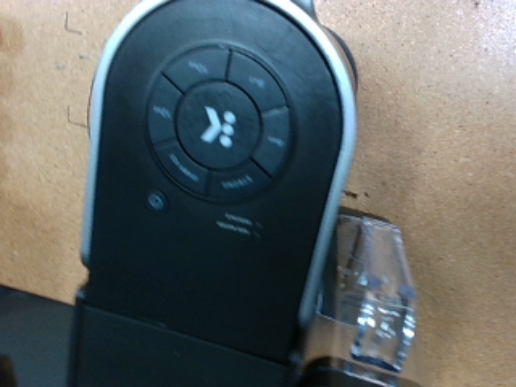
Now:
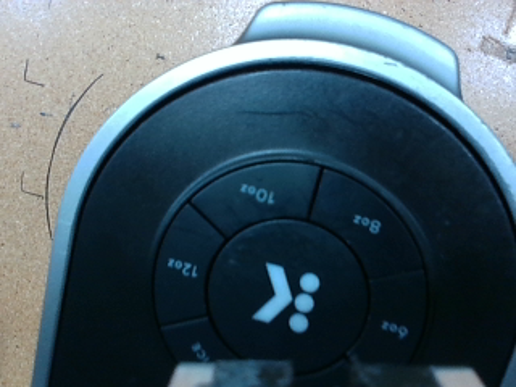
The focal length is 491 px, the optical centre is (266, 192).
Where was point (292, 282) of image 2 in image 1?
[220, 117]
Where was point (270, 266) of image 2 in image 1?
[207, 108]
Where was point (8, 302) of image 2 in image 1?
[64, 213]
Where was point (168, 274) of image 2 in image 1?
[154, 116]
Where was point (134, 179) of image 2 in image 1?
[133, 61]
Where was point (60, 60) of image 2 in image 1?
[93, 11]
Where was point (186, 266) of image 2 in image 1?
[163, 111]
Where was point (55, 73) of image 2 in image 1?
[89, 22]
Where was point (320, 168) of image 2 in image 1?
[229, 51]
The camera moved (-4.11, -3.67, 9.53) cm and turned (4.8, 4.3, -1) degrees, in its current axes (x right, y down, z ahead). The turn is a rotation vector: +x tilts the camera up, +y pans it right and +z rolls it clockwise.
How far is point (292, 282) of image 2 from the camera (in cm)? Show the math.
Match in image 1: (220, 117)
Lens distortion: small
With the camera's turn undone = (220, 117) rotated by (-4.8, -4.3, 1) degrees = (184, 157)
Shift in y = 157 - 282 = -125 px
Pixels from centre = 157 - 192 = -35 px
Depth = (focal length × move down - pixels from centre × move ahead) / shift = (491 × (-3.67) - (-35) × 9.53) / (-125) = (-1801.97 - (-333.55)) / (-125) = -1468.42 / (-125) = 11.7 cm
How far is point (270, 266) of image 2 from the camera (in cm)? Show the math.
Match in image 1: (207, 108)
Lens distortion: small
With the camera's turn undone = (207, 108) rotated by (-4.8, -4.3, 1) degrees = (171, 148)
Shift in y = 148 - 266 = -118 px
Pixels from centre = 148 - 192 = -44 px
Depth = (focal length × move down - pixels from centre × move ahead) / shift = (491 × (-3.67) - (-44) × 9.53) / (-118) = (-1801.97 - (-419.32)) / (-118) = -1382.65 / (-118) = 11.7 cm
